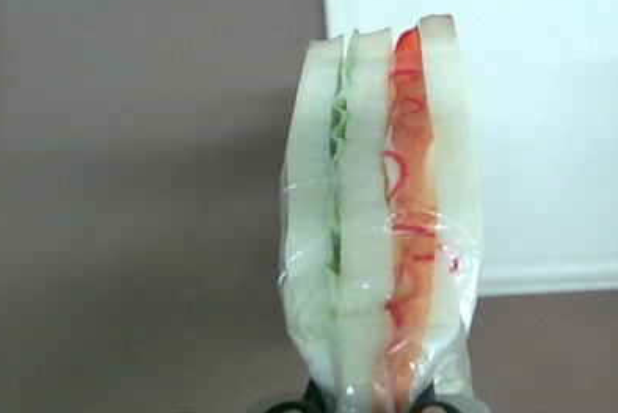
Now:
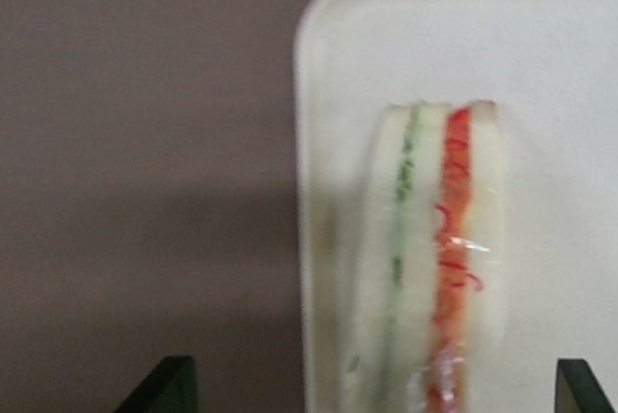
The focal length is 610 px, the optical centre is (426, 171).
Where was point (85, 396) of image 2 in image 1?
[160, 185]
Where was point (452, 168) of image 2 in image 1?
moved
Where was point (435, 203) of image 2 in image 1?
moved
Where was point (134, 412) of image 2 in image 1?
on the gripper
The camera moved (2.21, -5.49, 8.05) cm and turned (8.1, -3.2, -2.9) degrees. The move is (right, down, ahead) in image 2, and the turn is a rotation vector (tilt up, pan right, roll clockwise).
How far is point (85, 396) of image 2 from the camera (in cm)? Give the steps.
Same point in image 1: (160, 185)
Lens distortion: small
Corrected for the turn = (160, 185) rotated by (-8.1, 3.2, 2.9) degrees = (194, 258)
Shift in y = 258 - 396 = -138 px
Pixels from centre = 258 - 171 = 87 px
Depth = (focal length * move down - pixels from centre * move ahead) / shift = (610 * (-5.49) - 87 * 8.05) / (-138) = (-3348.9 - 700.35) / (-138) = -4049.25 / (-138) = 29.3 cm
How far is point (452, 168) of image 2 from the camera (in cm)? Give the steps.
Same point in image 1: it moved, so can't triangulate
Estimated depth ≈ 23.9 cm
